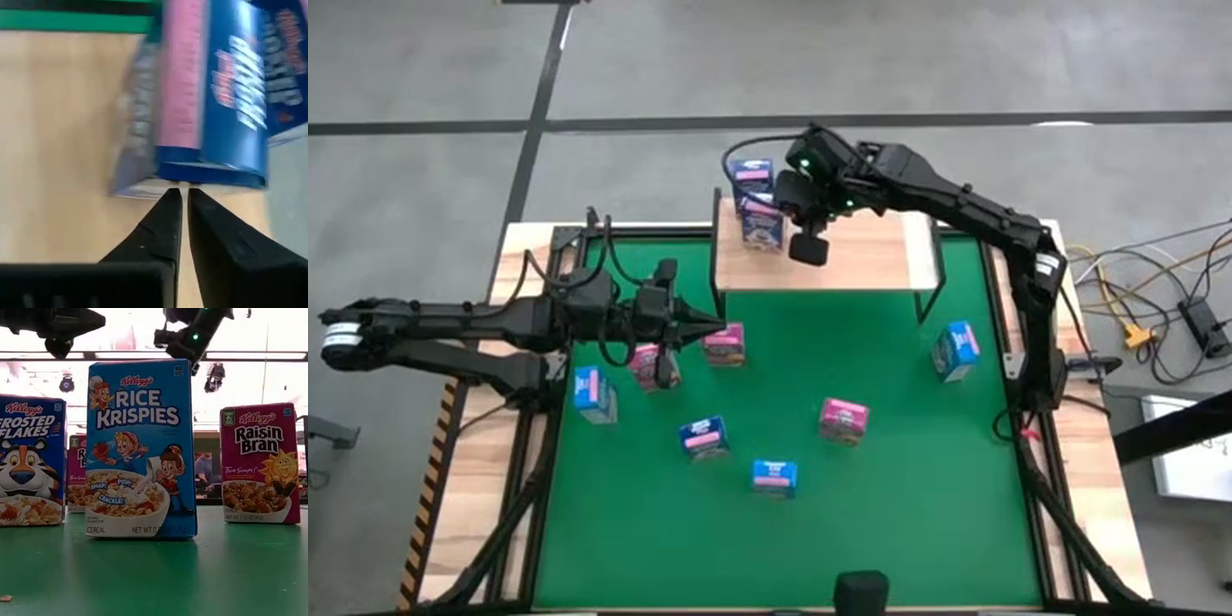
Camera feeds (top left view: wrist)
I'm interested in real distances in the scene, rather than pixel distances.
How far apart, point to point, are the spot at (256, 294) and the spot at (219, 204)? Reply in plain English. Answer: About 4 cm apart.
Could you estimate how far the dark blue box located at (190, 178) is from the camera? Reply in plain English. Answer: The camera is 10 cm from the dark blue box located at (190, 178).
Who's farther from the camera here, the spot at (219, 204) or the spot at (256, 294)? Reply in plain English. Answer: I'd go with the spot at (219, 204).
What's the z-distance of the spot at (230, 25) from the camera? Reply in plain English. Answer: Close to 11 cm.
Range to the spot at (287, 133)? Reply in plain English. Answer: The camera is 15 cm from the spot at (287, 133).
